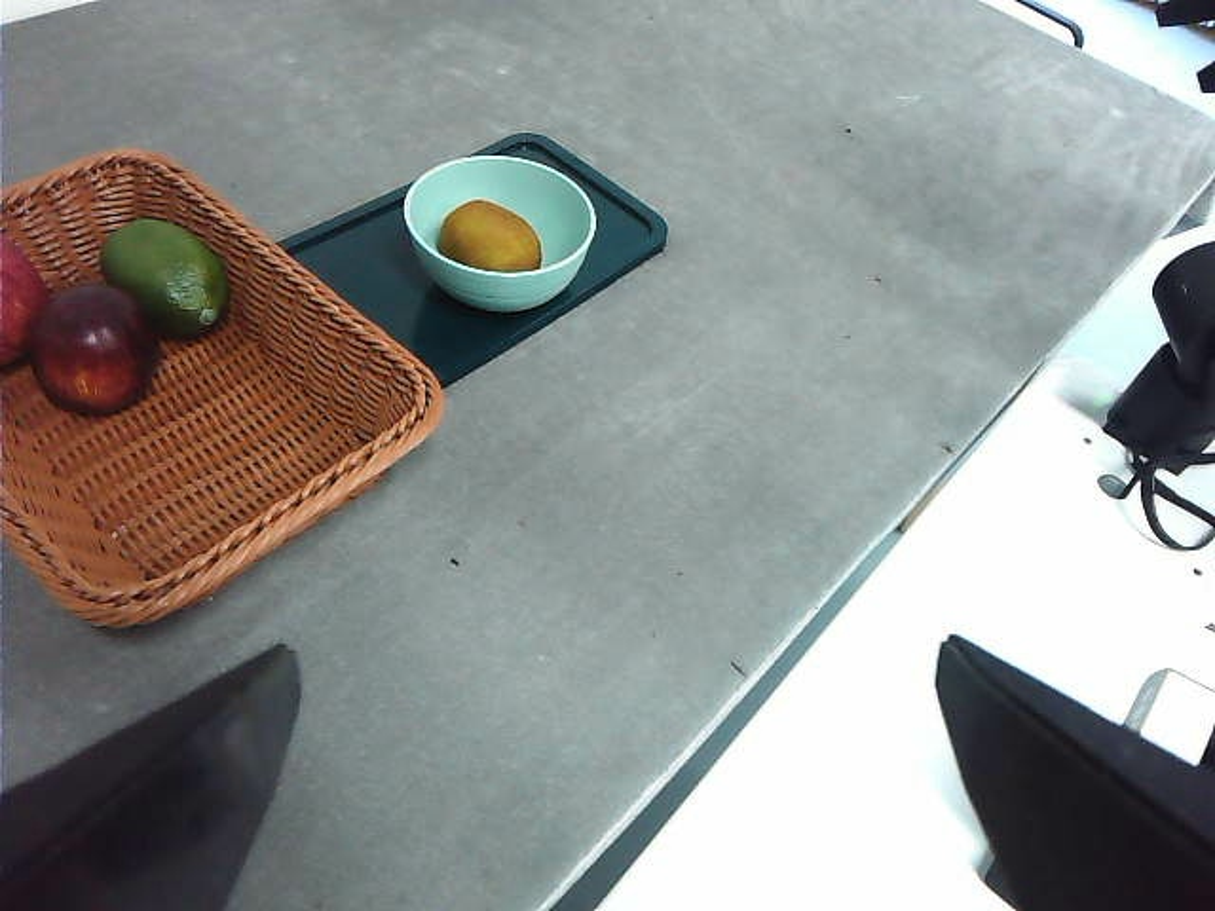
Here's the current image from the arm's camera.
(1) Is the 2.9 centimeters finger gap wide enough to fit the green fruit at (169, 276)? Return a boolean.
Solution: false
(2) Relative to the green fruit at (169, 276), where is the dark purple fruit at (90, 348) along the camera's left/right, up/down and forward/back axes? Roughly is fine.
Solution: left 2 centimeters, down 4 centimeters and back 4 centimeters
